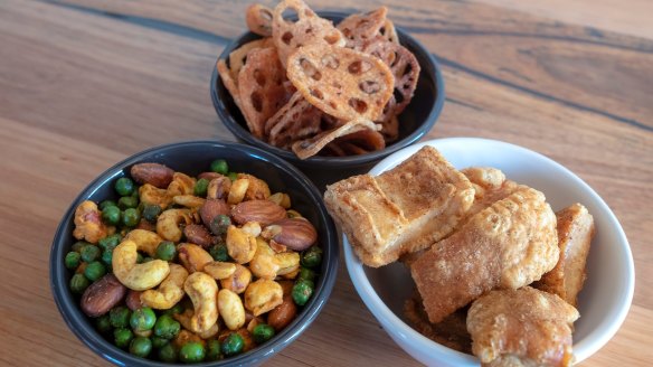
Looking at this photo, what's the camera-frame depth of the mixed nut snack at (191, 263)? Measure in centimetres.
37.9
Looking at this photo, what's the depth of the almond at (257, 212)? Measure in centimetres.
39.7
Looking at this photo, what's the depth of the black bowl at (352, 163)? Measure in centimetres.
43.0
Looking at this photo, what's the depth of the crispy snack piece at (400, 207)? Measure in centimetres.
38.4
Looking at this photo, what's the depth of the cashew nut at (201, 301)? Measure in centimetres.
36.5
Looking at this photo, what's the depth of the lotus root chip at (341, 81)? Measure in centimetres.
44.6
